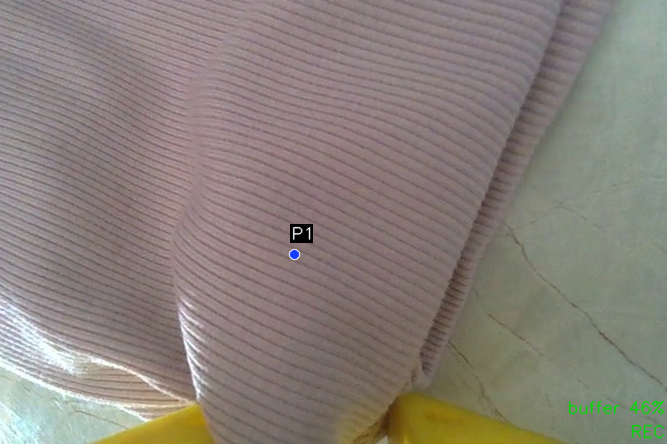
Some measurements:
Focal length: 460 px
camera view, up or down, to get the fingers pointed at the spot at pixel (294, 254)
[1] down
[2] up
2
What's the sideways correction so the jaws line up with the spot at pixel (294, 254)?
left by 4 mm
